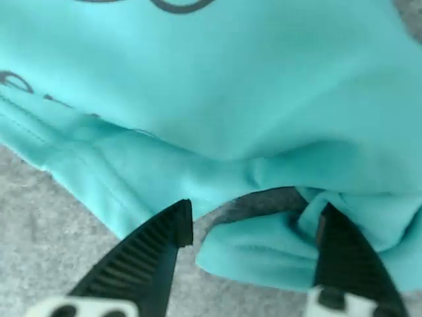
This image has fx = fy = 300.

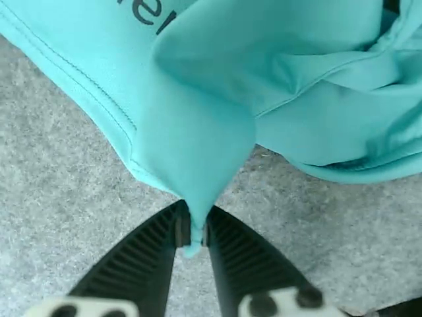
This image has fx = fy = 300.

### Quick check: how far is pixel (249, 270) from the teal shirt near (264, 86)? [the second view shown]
about 9.3 cm

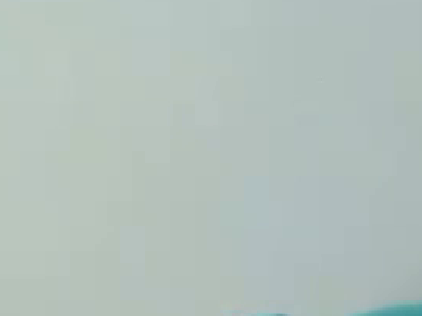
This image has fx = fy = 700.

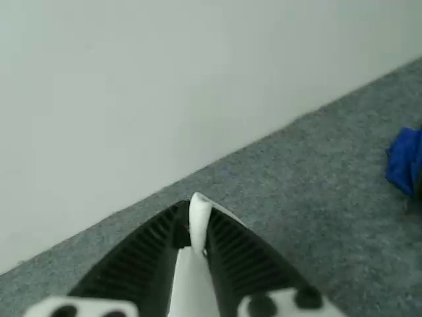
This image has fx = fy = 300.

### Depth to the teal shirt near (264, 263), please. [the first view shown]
about 13.9 cm

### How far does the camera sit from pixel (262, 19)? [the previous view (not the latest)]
about 49.1 cm

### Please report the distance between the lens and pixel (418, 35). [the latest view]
about 60.6 cm

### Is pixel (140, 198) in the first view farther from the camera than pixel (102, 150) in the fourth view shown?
no

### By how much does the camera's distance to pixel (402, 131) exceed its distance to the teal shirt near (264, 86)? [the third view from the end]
about 2.3 cm

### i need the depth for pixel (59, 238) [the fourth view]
about 55.8 cm

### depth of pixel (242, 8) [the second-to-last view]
about 48.9 cm

